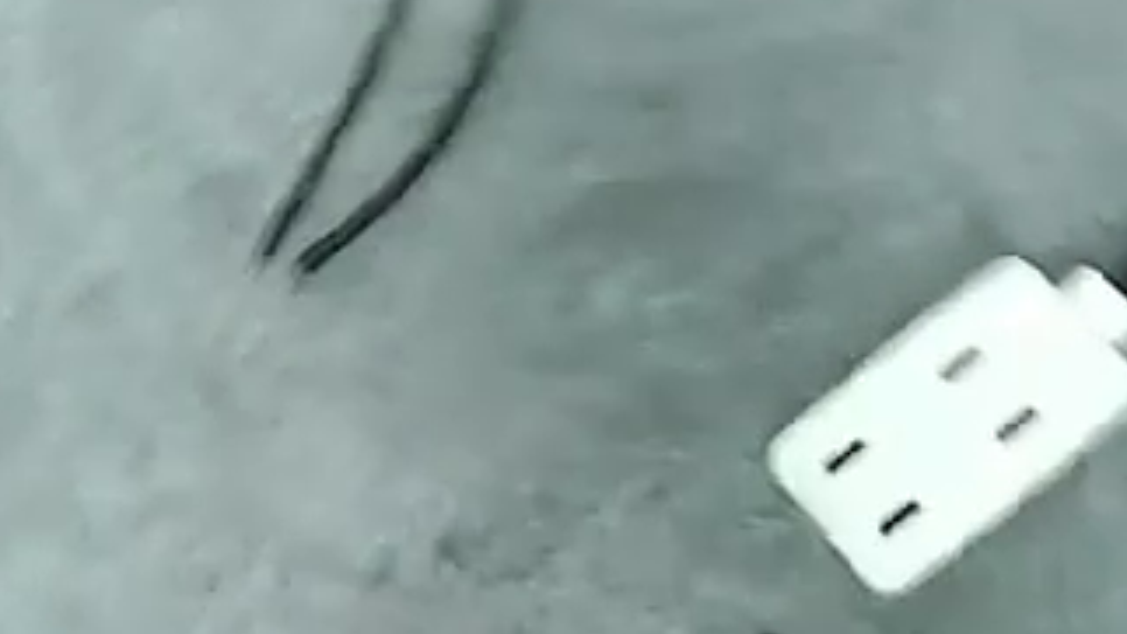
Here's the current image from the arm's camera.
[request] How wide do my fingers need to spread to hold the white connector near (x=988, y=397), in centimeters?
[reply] 3.2cm.
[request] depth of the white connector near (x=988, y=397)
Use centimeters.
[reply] 25.4cm.
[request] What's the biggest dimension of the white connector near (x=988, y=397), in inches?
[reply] 2.3in.
